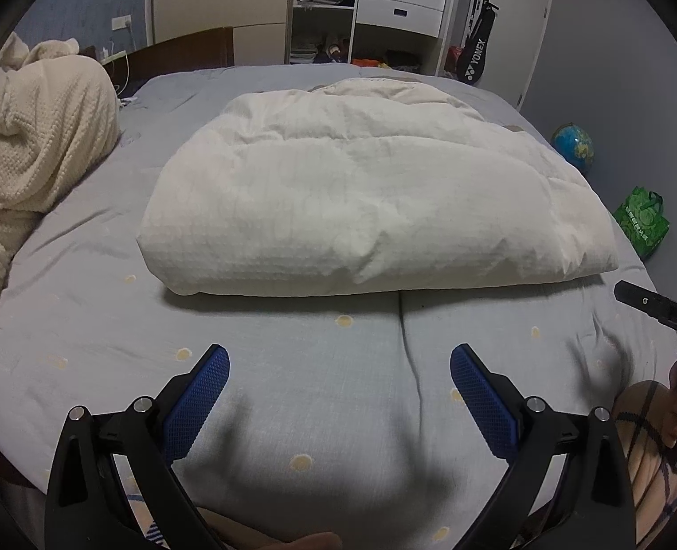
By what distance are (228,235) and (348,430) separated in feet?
0.49

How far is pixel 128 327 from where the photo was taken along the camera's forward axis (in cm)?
17.8

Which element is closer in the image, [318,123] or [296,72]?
[318,123]

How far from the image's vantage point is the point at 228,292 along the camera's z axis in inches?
7.54

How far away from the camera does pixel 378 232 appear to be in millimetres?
181

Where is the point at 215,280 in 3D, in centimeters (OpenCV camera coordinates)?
(-8.8, 0.4, 18.2)

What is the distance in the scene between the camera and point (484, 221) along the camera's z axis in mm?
190

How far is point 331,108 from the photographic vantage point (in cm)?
22.0

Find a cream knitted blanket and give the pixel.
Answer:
[44,150]

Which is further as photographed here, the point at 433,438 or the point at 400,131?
the point at 400,131

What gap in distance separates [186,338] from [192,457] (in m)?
0.09

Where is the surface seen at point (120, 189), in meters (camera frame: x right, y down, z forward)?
(-0.295, -0.116, 0.269)

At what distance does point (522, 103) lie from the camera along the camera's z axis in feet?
5.78

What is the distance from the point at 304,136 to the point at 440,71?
1.60m

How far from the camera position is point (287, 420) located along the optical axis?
0.15 meters

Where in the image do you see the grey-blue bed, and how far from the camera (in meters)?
[319,403], 0.165 meters

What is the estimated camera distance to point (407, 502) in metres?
0.12

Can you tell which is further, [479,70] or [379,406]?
[479,70]

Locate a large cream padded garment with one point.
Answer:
(363, 195)

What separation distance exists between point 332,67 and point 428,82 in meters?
0.33
